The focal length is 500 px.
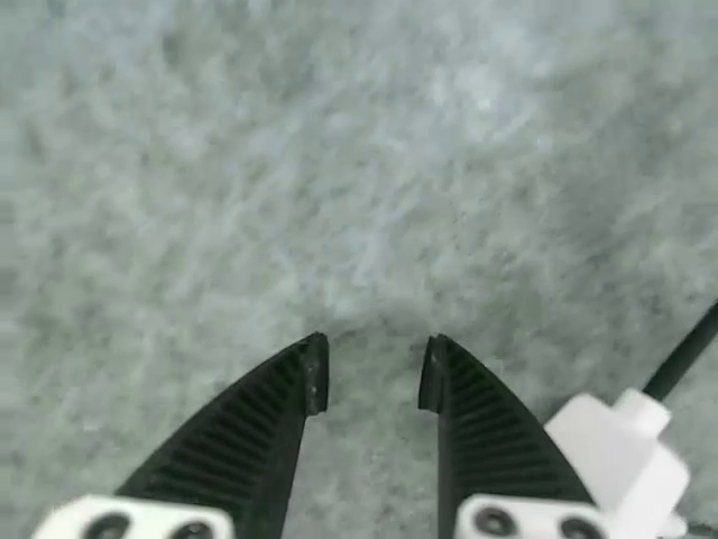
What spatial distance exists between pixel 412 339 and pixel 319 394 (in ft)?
0.09

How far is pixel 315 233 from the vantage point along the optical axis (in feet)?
0.39

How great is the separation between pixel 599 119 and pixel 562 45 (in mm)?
19

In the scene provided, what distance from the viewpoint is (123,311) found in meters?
0.12

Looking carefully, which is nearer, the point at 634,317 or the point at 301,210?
the point at 301,210

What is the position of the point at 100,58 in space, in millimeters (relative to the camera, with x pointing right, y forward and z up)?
(-54, 103, 43)

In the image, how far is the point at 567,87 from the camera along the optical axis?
0.391 ft

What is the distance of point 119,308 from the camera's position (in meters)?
0.12

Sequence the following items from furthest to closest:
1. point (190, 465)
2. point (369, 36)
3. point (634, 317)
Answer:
1. point (634, 317)
2. point (369, 36)
3. point (190, 465)

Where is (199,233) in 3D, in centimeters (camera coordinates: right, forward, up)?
(-3.9, 11.6, 0.9)

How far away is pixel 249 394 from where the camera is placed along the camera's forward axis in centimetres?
10.6

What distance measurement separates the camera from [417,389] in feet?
0.45

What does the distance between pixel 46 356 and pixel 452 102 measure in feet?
0.37

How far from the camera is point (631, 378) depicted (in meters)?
0.15

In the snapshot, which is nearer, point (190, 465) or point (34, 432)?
point (190, 465)

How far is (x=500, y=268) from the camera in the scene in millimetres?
132

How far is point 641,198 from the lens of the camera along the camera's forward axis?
12.8 cm

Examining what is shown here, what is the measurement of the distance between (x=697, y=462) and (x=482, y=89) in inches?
5.23

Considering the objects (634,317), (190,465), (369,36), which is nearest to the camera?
(190,465)

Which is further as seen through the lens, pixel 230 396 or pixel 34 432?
pixel 34 432

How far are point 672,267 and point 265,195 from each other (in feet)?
0.36

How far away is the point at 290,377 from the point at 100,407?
5.1 centimetres

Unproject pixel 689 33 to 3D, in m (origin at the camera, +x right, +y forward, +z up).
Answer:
(0.077, 0.121, 0.057)
